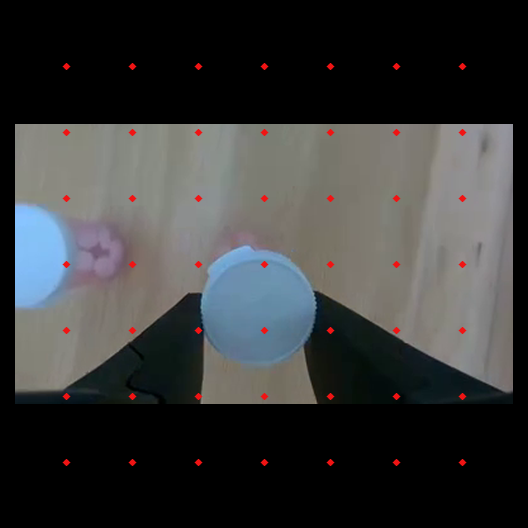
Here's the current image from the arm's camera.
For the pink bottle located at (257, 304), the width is 2.6 cm.
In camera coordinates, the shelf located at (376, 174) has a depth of 15.6 cm.
